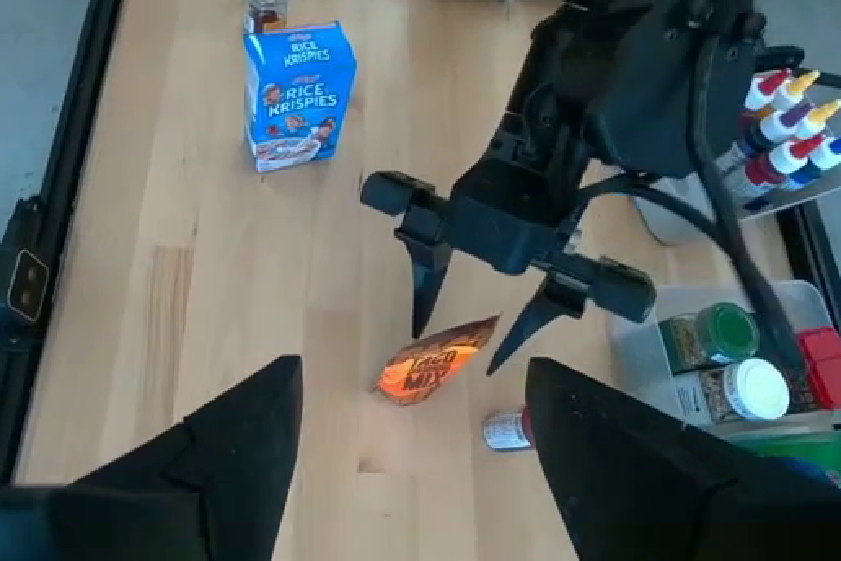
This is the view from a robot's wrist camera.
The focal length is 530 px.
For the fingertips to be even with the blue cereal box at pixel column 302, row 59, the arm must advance 30.3 cm.
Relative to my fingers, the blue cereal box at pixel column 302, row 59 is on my left.
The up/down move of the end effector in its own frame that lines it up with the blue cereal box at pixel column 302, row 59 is 7.7 cm up.
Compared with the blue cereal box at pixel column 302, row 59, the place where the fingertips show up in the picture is lower.
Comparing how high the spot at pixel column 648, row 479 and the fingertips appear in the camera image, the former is lower.
